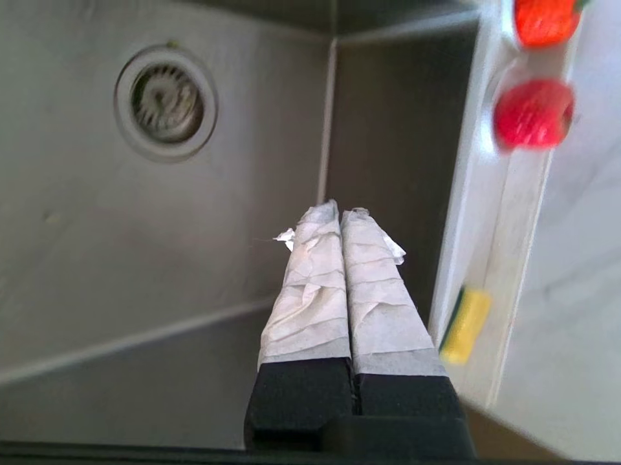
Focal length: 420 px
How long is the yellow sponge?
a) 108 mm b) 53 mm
a
